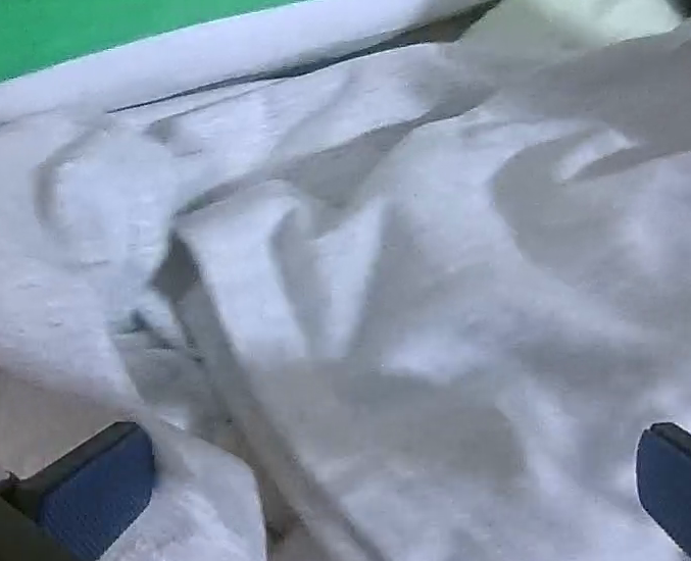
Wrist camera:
Operator: So how far away from us is the spot at pixel <23, 97> in this picture (cm)?
Robot: I'd say 23.9 centimeters.
Operator: What's the distance from my viewpoint to the spot at pixel <432, 111> (cm)?
Robot: About 28.0 centimeters.
Operator: Is the spot at pixel <40, 493> nearer the camera than the spot at pixel <225, 101>, or is it the reverse?
Robot: It looks like the spot at pixel <40, 493> is nearer.
Operator: How far from the camera would you say the spot at pixel <59, 79> is (cm)?
Robot: Depth: 24.1 centimeters.
Operator: How far apart are the spot at pixel <23, 97> and the spot at pixel <59, 79> in real space, point to point (cm)?
Robot: Somewhere around 1.4 centimeters.
Operator: Using depth, how far is the spot at pixel <162, 44> from the spot at pixel <40, 493> (cm)?
Robot: Roughly 19.5 centimeters.
Operator: Estimate the camera's range to the spot at pixel <162, 44>. In cm, please.
Robot: Maybe 25.4 centimeters.
Operator: If I'm looking through this camera, how far away is the spot at pixel <128, 51> (cm)?
Robot: Estimated at 24.9 centimeters.
